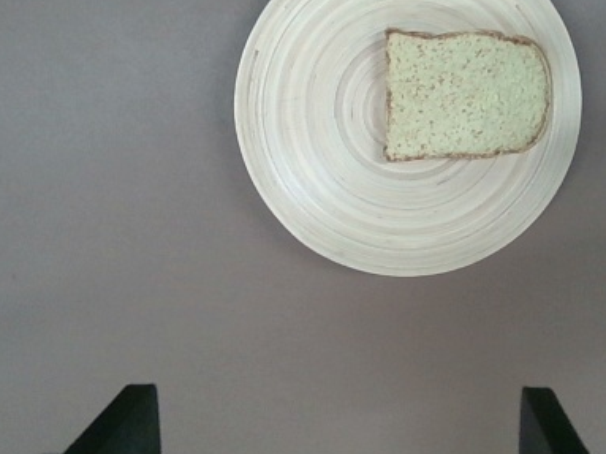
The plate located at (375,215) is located 411mm from the end effector's fingertips.
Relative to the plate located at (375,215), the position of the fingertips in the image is lower.
